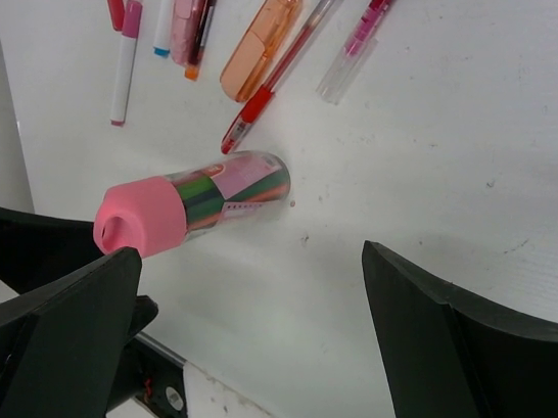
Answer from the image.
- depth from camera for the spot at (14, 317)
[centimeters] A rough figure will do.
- The depth is 8 cm.
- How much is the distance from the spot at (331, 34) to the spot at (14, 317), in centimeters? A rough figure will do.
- 22 cm
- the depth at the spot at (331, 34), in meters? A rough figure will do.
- I'd say 0.24 m.
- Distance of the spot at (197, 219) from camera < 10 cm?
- nope
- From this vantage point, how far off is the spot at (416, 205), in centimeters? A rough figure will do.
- Somewhere near 23 cm.
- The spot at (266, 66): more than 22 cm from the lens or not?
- yep
